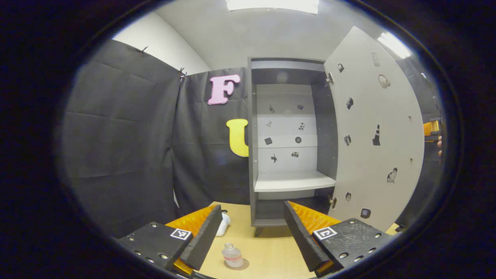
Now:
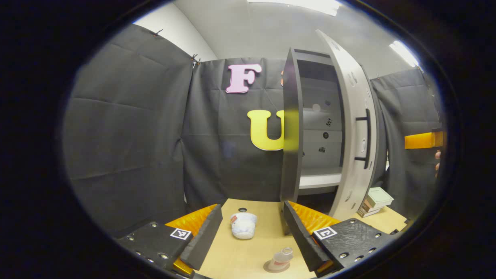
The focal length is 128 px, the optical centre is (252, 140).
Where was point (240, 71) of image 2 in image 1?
[220, 82]
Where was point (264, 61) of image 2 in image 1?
[243, 71]
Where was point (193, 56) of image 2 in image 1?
[181, 70]
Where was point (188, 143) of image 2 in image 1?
[176, 151]
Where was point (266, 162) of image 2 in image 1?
[244, 167]
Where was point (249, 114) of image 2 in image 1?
[228, 123]
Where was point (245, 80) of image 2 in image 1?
[224, 91]
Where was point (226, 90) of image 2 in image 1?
[208, 102]
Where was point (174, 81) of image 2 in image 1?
[163, 96]
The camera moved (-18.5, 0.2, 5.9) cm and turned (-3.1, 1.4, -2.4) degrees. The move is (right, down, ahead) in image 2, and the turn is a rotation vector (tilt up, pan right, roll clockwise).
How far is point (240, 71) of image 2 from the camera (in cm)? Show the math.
In image 1: (220, 82)
Lens distortion: too large to triangulate
Depth by eye ≈ 94.7 cm
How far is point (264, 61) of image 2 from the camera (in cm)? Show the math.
In image 1: (243, 71)
Lens distortion: too large to triangulate
Depth by eye ≈ 95.8 cm
